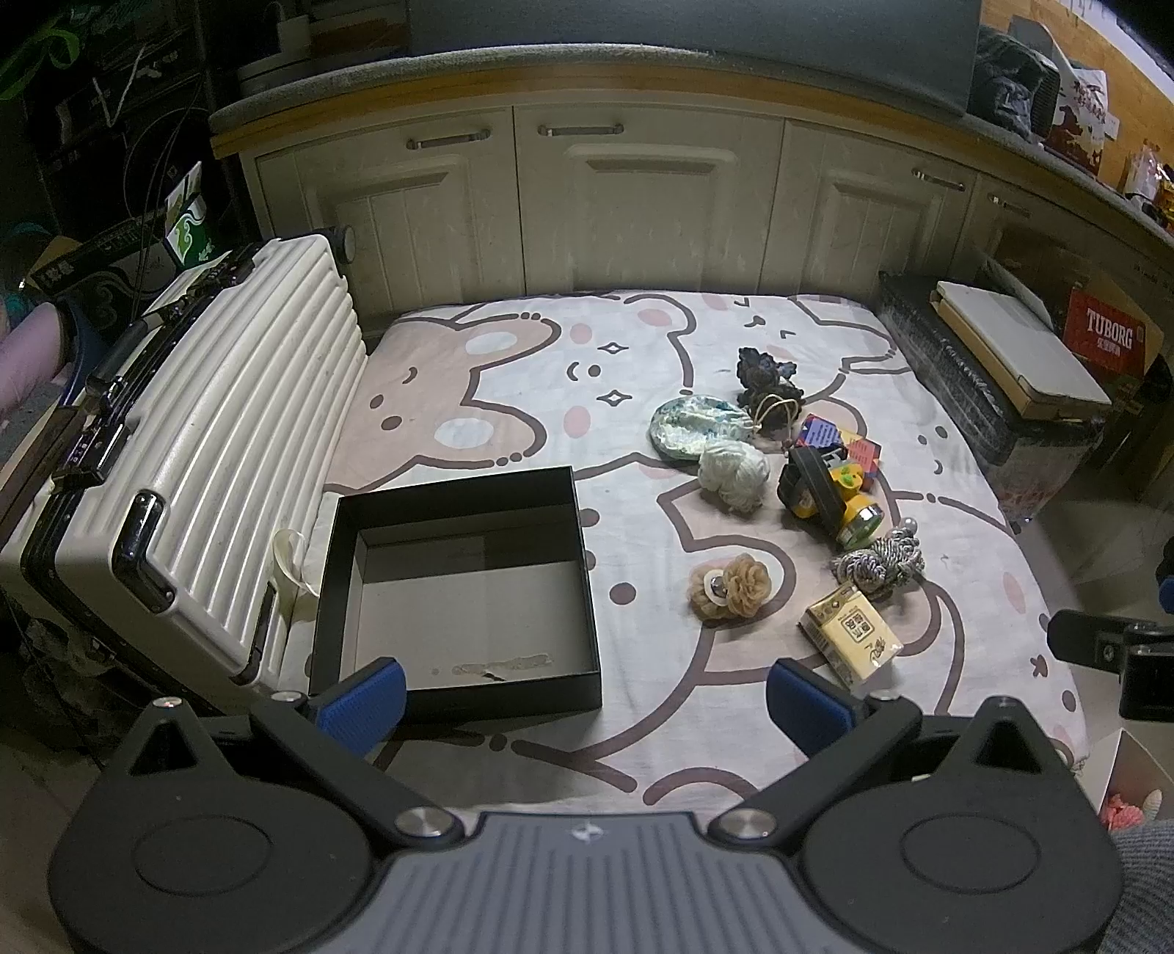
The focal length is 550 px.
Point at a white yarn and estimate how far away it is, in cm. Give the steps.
Location: (731, 468)
Edges: (698, 462), (764, 484)
Size in pixels = √((764 - 698)² + (484 - 462)²) = 70 px
Actual size ≈ 6.2 cm
Distance from the camera = focal length × actual size / size in pixels = 550 × 6.2 / 70 = 48.7 cm
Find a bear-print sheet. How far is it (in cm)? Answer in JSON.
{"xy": [532, 382], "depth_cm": 60.5}
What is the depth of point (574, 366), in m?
0.620
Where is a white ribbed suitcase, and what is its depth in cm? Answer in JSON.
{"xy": [156, 561], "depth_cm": 27.0}
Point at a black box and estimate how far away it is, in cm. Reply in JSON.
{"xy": [462, 581], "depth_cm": 44.7}
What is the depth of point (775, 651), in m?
0.403
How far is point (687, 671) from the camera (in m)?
0.396
